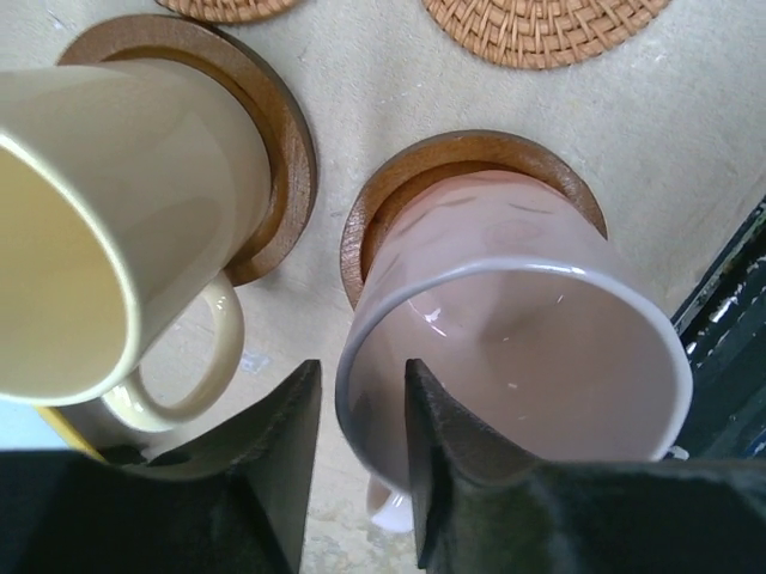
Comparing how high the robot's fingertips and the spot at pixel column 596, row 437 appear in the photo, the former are higher.
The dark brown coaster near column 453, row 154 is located 8.6 cm from the end effector's fingertips.
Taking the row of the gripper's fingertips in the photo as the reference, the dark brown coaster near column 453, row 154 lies above it.
